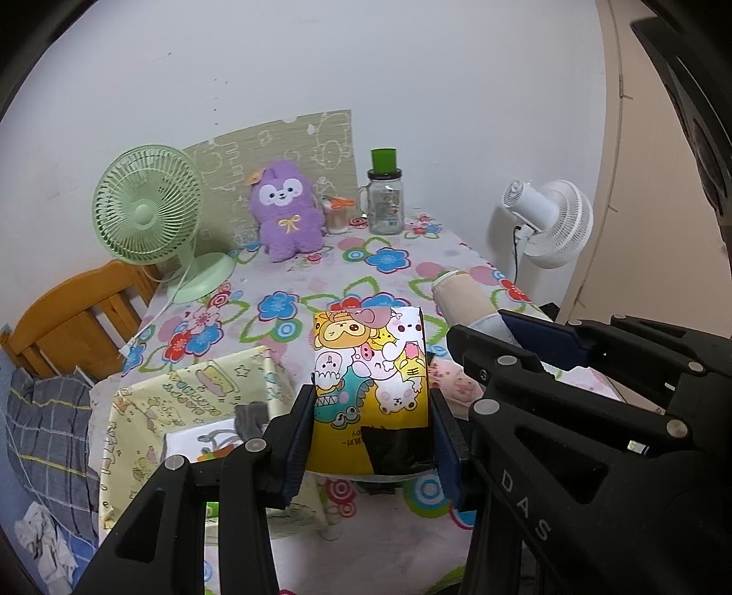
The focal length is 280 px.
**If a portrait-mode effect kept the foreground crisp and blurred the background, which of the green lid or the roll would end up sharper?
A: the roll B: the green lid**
A

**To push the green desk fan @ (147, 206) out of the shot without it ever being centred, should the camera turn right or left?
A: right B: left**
A

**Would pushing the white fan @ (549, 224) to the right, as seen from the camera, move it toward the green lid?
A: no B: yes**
A

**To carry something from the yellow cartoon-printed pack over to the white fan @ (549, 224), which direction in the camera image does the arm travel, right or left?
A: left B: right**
B

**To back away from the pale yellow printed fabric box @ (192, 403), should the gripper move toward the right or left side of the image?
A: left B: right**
B

